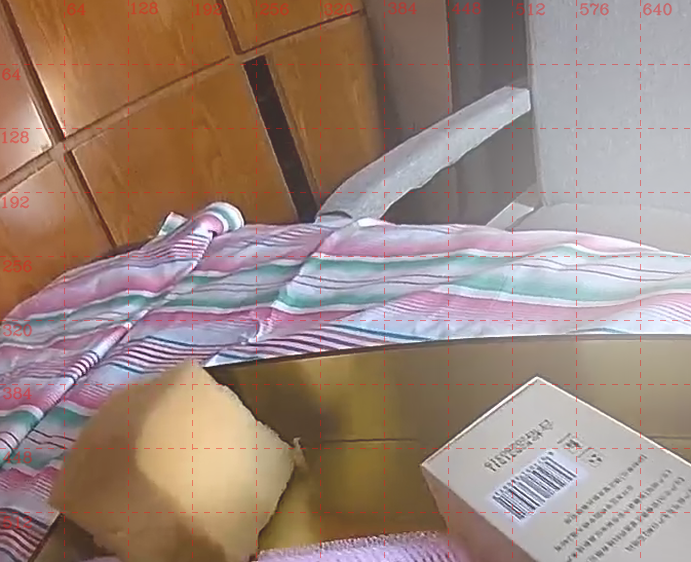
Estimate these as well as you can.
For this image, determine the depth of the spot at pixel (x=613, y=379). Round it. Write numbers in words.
twenty-two centimetres
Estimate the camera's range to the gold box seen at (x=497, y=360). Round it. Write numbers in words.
twenty-four centimetres
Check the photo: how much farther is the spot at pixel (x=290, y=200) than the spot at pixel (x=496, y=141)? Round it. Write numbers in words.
twenty-three centimetres
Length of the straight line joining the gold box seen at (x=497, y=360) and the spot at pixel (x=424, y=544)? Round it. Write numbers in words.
ten centimetres
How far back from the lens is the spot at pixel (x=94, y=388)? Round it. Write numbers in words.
forty-six centimetres
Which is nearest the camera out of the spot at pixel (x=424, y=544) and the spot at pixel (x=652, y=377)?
the spot at pixel (x=424, y=544)
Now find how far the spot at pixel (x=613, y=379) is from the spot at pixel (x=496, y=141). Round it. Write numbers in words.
eighty-six centimetres
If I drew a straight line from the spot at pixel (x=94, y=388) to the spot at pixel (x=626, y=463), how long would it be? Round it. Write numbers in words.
forty-two centimetres
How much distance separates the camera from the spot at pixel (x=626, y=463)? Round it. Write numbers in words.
fifteen centimetres
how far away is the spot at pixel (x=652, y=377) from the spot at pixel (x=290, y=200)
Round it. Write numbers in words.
one hundred nine centimetres
